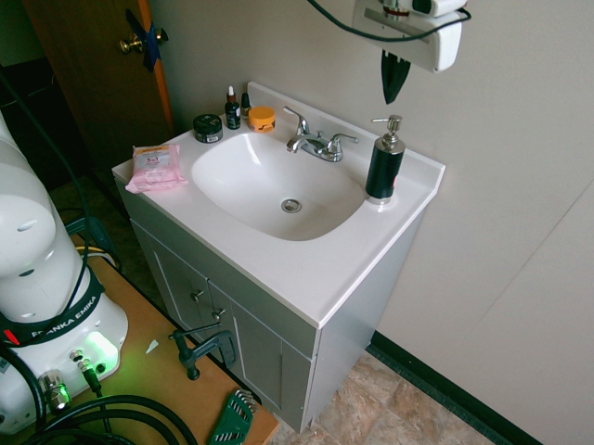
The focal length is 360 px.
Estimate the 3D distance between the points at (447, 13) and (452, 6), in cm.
0.9
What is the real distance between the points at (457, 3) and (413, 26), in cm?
6.8
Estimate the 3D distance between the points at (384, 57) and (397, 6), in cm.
9.7
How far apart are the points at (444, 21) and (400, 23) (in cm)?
8.2
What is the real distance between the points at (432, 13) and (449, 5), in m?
0.022
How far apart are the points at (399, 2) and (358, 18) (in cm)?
11.9
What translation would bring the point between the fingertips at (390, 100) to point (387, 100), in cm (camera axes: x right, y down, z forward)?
-0.8, 0.3, -1.0
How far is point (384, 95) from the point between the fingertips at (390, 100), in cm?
1.7
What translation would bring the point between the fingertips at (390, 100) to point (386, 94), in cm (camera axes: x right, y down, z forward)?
-1.1, -0.7, -1.6
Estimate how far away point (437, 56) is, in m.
0.524
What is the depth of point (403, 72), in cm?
61.9
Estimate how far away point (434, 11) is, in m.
0.484
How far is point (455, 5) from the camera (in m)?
0.487
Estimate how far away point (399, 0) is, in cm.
51.2
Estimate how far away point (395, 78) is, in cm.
62.3
